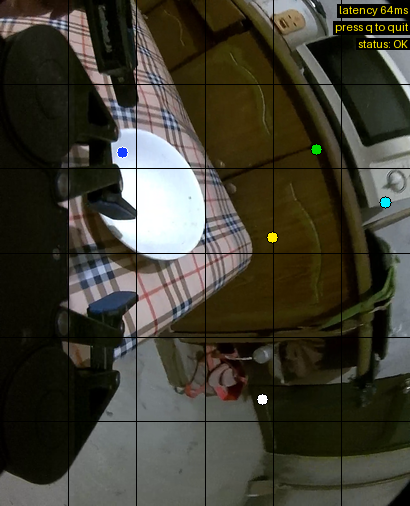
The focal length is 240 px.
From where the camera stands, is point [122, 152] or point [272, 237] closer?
Point [122, 152].
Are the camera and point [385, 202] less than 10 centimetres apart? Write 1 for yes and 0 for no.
0
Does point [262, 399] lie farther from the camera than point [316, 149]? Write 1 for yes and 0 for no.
1
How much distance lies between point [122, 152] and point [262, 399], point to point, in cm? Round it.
148 centimetres.
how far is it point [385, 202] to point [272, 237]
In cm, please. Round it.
28 centimetres.
